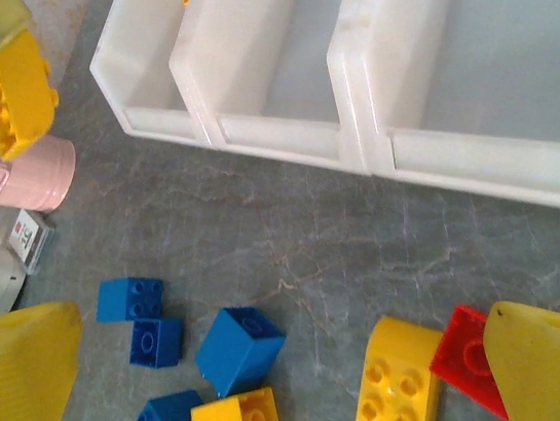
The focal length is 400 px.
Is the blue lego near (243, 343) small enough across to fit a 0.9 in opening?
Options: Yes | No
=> No
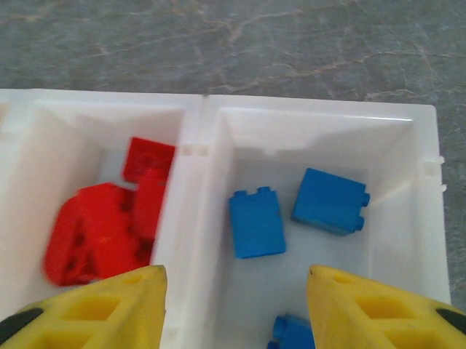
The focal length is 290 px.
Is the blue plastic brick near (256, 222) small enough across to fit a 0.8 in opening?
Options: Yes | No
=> No
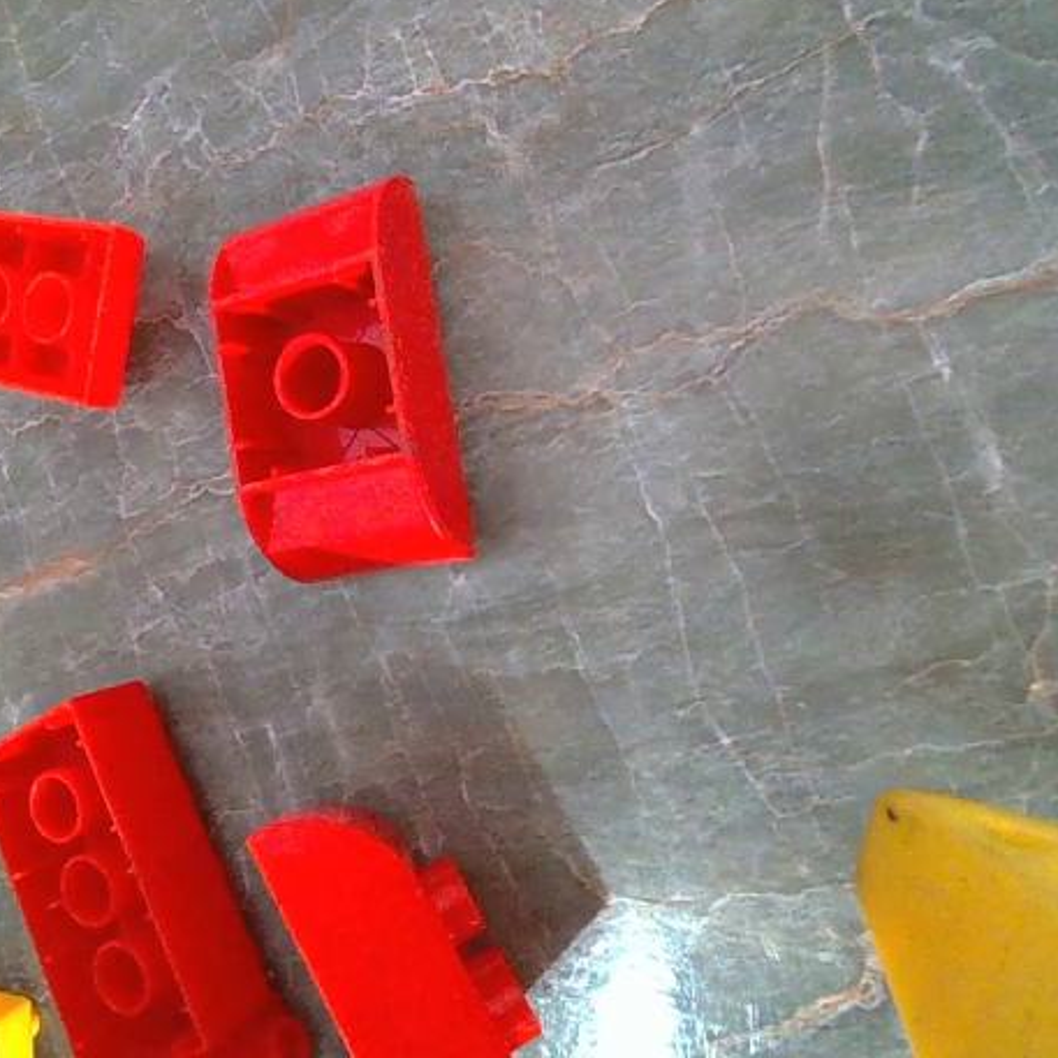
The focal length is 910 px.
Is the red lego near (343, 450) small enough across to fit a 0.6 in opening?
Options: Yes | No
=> No
